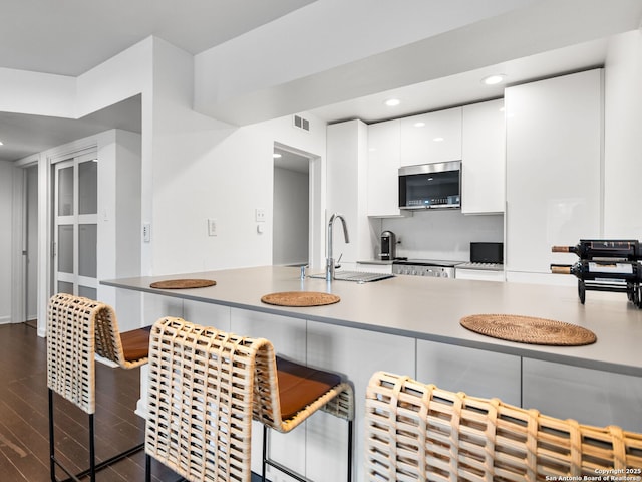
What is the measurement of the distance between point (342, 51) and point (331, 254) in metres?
1.06

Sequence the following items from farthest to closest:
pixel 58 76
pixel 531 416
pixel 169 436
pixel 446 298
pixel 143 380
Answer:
pixel 58 76 > pixel 143 380 > pixel 446 298 > pixel 169 436 > pixel 531 416

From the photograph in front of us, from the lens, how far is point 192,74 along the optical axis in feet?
8.22

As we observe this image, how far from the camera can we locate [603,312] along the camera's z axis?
1.14m

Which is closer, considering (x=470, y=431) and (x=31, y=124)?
(x=470, y=431)

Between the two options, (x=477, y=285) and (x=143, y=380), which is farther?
(x=143, y=380)

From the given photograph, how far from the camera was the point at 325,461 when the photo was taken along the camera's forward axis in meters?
1.48

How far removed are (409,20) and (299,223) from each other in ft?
15.4

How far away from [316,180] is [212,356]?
130 inches

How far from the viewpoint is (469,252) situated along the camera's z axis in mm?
3834

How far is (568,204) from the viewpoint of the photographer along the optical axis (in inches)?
109

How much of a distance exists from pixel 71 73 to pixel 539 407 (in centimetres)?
354

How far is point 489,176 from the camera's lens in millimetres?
3354

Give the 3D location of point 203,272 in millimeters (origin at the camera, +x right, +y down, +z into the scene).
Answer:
(-791, 212, 2389)

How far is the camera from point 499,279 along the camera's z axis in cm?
312

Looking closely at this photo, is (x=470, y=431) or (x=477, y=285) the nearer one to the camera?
(x=470, y=431)

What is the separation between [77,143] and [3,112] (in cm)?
85

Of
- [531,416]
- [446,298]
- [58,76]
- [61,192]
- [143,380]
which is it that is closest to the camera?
[531,416]

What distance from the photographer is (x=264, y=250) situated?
3.13 metres

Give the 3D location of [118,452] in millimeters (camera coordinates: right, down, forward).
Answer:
(-1099, 1148, 1936)

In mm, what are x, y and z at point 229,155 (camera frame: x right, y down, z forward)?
(-723, -675, 2803)

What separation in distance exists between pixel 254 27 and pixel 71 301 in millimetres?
1804

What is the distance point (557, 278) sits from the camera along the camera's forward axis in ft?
9.08
